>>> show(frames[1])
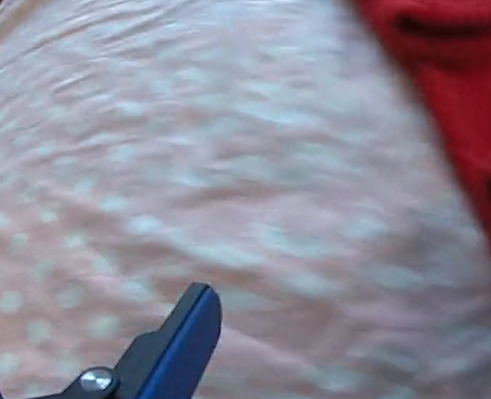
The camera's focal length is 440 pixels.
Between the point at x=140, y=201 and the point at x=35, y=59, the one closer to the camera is the point at x=140, y=201.
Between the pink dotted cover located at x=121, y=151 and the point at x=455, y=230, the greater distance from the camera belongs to the pink dotted cover located at x=121, y=151.
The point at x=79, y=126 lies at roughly 8 in from the camera.
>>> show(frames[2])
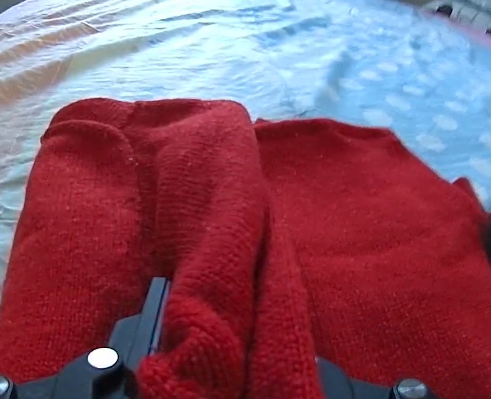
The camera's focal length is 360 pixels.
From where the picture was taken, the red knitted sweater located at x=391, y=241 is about 7 in away.
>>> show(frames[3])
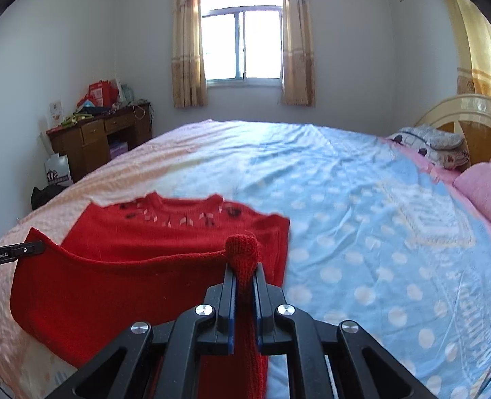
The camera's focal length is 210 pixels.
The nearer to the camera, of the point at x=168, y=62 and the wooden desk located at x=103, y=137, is the wooden desk located at x=103, y=137.
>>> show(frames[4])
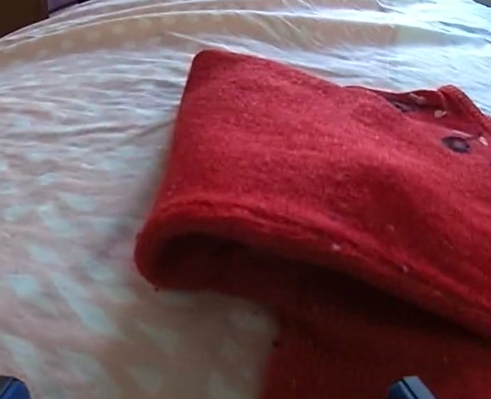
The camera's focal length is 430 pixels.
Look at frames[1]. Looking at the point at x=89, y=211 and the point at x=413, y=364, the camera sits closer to the point at x=413, y=364.
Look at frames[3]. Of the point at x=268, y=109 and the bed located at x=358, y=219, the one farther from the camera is the point at x=268, y=109.
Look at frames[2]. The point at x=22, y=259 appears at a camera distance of 5 in.
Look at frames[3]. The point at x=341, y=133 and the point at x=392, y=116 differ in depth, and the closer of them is the point at x=341, y=133.
